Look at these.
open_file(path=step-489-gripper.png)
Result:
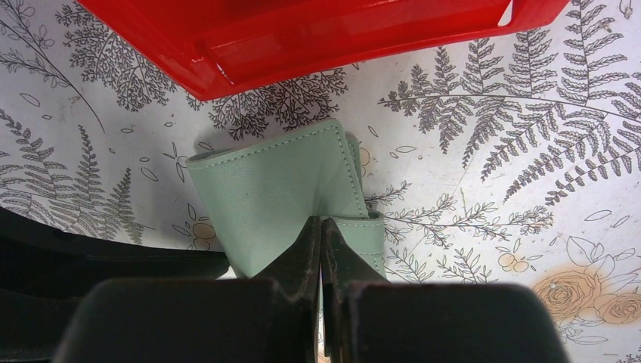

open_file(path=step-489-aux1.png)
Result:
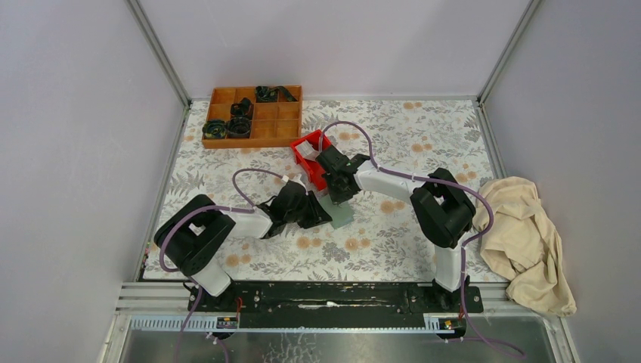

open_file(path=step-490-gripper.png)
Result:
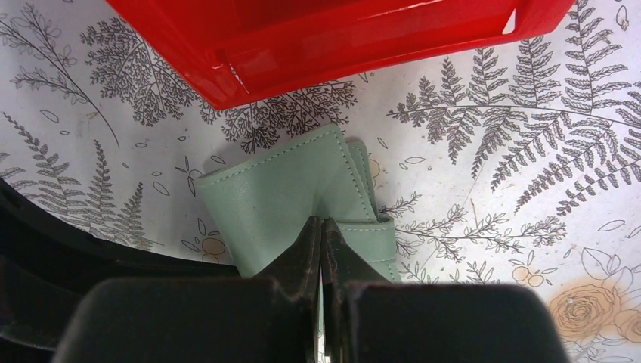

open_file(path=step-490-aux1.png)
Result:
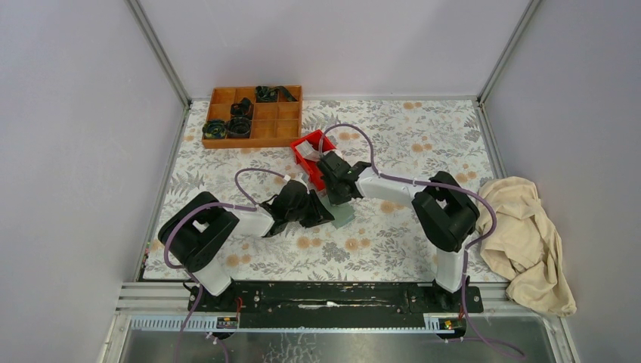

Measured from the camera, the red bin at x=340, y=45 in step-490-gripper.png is 103 mm away.
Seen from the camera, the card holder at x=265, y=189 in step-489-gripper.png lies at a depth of 150 mm.
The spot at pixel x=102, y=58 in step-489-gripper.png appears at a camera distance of 140 mm.
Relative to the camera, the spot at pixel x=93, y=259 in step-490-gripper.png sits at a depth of 119 mm.
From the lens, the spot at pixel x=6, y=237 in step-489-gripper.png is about 105 mm away.
